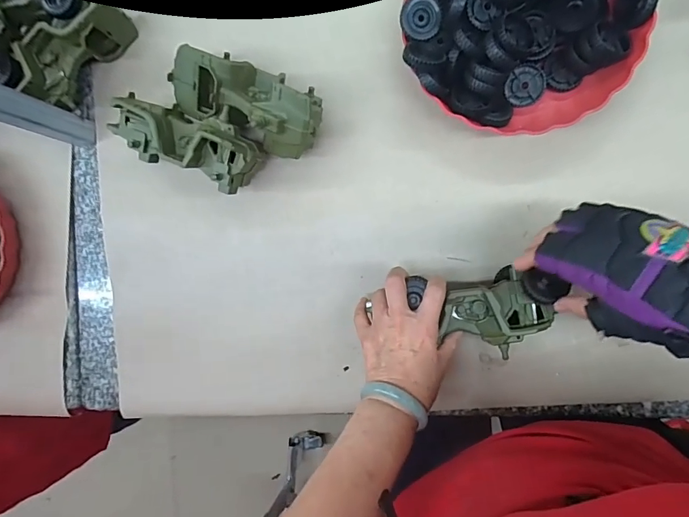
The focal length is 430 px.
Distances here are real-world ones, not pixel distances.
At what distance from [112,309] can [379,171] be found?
0.405m

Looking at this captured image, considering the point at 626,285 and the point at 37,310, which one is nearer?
the point at 626,285

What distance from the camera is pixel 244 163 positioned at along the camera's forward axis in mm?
484

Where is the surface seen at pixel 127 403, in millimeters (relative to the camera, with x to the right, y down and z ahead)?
(-288, 193, 585)

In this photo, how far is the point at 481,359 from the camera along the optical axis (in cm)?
49.2

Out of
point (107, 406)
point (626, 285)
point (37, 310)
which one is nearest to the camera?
point (626, 285)

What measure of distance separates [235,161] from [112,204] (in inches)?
8.11

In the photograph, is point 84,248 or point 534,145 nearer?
point 534,145

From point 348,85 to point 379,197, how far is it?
0.443 ft

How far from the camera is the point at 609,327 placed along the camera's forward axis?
1.085 feet

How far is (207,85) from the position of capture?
49.4 centimetres

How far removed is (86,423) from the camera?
82.4 cm

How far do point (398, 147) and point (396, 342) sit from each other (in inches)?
9.12

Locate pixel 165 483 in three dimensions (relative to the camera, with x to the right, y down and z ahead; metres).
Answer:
(-0.583, 0.734, 1.427)

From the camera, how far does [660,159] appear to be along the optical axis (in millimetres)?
456

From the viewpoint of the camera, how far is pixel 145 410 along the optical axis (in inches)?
23.24

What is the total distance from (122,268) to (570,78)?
59.4cm

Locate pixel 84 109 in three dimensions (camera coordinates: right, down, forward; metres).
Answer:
(-0.347, -0.199, 0.588)

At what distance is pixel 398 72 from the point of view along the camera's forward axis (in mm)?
486

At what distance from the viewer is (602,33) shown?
426 mm

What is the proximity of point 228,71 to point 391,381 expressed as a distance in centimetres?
37.4

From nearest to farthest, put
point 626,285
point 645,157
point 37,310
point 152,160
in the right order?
point 626,285
point 645,157
point 152,160
point 37,310
